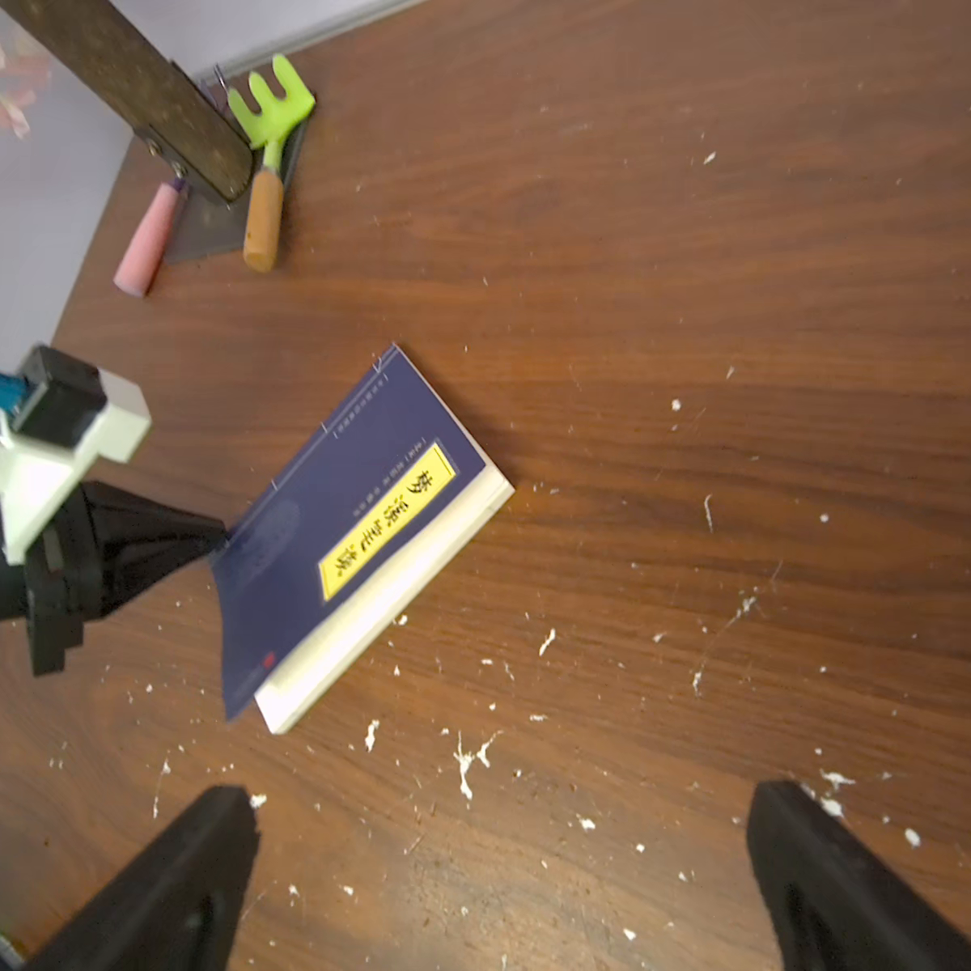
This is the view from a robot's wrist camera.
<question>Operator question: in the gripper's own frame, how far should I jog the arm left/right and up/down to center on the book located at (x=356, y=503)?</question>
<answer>7.5 cm left, then 6.8 cm down</answer>
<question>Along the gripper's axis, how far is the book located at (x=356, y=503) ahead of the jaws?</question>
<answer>about 22.9 cm</answer>
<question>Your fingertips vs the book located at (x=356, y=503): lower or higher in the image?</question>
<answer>lower</answer>
